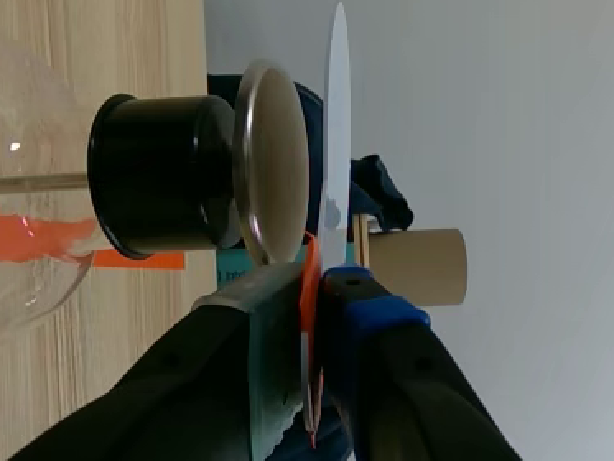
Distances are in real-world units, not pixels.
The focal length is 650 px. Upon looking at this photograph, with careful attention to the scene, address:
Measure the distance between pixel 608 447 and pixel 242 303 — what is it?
1.722m

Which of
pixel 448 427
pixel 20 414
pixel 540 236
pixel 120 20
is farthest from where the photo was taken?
pixel 540 236

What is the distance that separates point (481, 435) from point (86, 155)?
0.399 ft

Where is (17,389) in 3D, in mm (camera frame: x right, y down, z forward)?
(-127, 70, 293)

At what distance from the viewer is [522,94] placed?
3.339 ft

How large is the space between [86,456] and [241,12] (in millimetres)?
1018

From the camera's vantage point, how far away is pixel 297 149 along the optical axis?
161mm

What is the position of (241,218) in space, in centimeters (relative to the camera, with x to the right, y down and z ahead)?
(-1.3, -0.2, 13.6)

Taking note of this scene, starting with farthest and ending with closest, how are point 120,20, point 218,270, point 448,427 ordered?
point 218,270 > point 120,20 > point 448,427

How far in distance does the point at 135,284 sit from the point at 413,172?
79.3 cm

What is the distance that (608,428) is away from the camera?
4.906ft

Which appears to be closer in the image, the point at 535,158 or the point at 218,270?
the point at 218,270

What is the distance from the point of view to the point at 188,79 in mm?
514

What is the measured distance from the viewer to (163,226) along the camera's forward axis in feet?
0.492

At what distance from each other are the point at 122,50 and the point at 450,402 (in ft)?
1.262

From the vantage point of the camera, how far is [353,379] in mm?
100

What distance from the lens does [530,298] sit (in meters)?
1.265

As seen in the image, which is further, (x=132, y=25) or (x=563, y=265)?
(x=563, y=265)

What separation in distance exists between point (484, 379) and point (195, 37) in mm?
1148

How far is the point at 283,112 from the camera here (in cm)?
15.4

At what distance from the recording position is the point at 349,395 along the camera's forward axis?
0.104 m

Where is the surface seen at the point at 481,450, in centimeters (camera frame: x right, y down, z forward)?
(1.9, 2.5, 6.9)

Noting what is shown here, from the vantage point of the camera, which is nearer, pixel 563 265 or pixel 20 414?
pixel 20 414
